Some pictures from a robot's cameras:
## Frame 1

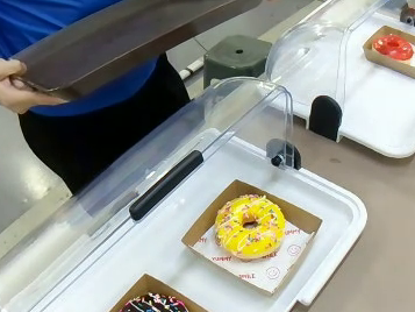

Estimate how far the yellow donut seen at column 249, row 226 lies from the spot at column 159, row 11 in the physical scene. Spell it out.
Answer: thirty-six centimetres
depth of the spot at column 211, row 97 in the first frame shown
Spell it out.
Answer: fifty centimetres
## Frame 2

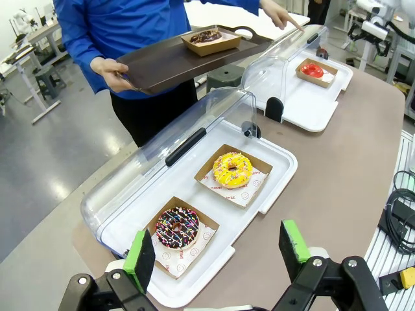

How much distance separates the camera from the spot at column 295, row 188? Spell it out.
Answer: fifty-three centimetres
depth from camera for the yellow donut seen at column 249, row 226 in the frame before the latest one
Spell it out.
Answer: fifty-five centimetres
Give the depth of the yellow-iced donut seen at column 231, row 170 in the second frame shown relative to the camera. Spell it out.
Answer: fifty-five centimetres
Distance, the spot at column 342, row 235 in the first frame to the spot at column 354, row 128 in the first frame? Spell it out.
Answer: twenty-three centimetres
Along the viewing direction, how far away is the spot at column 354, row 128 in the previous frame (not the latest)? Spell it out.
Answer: sixty-nine centimetres
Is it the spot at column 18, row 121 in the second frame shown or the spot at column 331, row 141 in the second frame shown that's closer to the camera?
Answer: the spot at column 331, row 141 in the second frame shown
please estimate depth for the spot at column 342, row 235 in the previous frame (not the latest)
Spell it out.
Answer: fifty-three centimetres
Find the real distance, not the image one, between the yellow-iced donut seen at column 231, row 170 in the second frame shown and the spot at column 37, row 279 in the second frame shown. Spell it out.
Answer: one hundred forty-three centimetres
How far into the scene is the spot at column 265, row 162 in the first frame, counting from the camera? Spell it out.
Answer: sixty-three centimetres
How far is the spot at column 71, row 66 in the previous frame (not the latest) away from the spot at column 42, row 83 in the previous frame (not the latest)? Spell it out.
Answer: five centimetres
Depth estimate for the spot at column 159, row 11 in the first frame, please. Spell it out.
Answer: sixty-five centimetres
